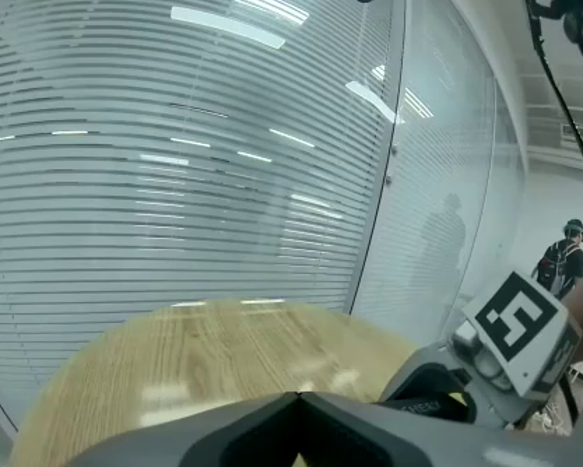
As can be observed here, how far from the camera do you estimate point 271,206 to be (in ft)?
1.634

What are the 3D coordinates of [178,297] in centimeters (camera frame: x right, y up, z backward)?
(-25.1, -13.2, -41.6)

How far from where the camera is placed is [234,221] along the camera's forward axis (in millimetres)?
460

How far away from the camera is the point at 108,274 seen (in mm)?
341

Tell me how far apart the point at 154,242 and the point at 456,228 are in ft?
4.395

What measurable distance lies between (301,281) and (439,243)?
80.4cm

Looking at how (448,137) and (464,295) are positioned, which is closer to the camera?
(448,137)

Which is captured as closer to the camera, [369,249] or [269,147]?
[269,147]

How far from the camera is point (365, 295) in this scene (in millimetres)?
714

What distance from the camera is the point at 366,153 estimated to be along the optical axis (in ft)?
2.005

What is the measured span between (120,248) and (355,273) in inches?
25.26

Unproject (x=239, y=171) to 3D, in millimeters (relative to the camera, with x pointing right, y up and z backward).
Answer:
(-109, 135, -451)

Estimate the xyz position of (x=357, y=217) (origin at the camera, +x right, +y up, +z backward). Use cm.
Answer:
(19.7, 5.2, -63.1)

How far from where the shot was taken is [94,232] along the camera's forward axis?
1.062ft

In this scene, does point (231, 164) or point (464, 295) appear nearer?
point (231, 164)

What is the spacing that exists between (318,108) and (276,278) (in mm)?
446

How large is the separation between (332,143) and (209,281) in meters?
0.462

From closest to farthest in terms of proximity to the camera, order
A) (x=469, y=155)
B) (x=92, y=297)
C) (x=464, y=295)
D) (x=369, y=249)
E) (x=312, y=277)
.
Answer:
(x=92, y=297) < (x=312, y=277) < (x=369, y=249) < (x=469, y=155) < (x=464, y=295)

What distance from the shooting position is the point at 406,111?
26.46 inches

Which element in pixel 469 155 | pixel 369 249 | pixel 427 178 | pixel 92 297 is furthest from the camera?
pixel 469 155

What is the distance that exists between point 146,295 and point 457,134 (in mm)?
1383

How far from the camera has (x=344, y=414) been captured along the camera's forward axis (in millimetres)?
60

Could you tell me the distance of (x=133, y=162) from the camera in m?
0.349
